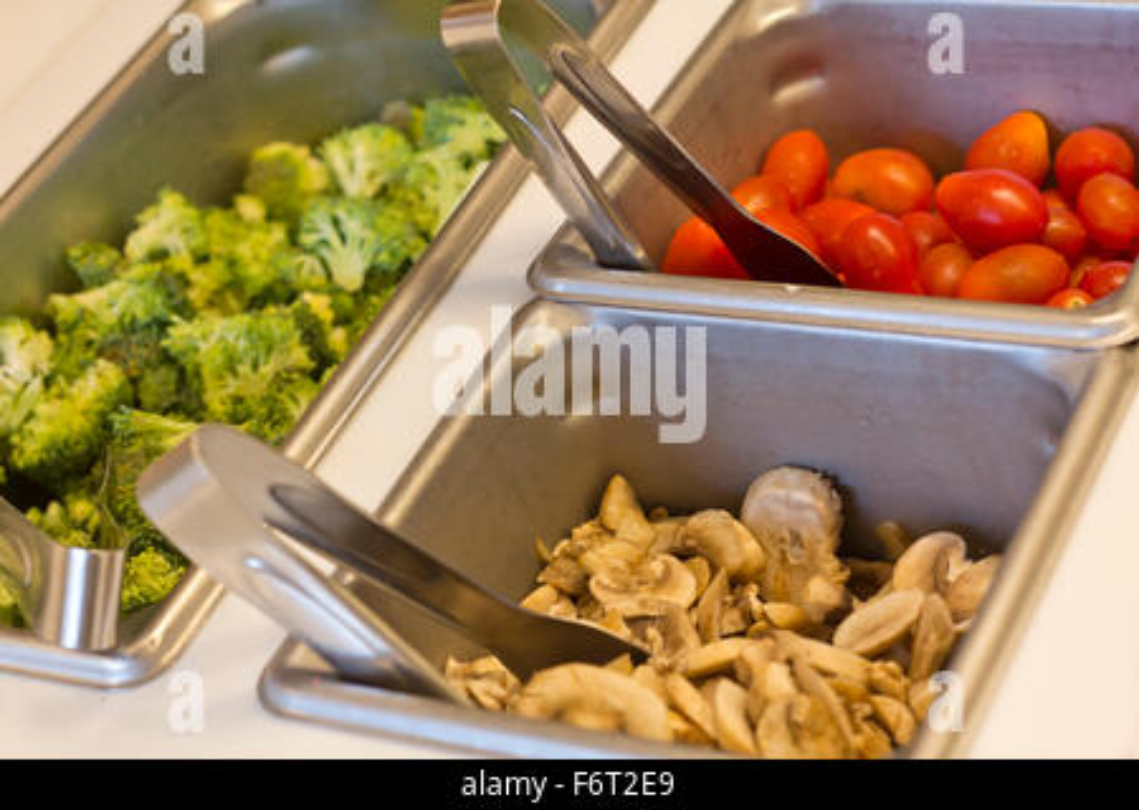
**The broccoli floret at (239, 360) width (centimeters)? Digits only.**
4.5

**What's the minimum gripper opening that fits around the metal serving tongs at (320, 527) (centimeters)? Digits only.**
3.5

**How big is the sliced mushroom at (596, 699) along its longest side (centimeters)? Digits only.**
3.9

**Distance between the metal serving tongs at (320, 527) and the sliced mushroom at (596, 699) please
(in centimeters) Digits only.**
9.0

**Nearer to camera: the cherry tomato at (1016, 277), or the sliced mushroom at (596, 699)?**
sliced mushroom

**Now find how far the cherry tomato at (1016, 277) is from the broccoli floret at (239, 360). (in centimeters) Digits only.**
26.7

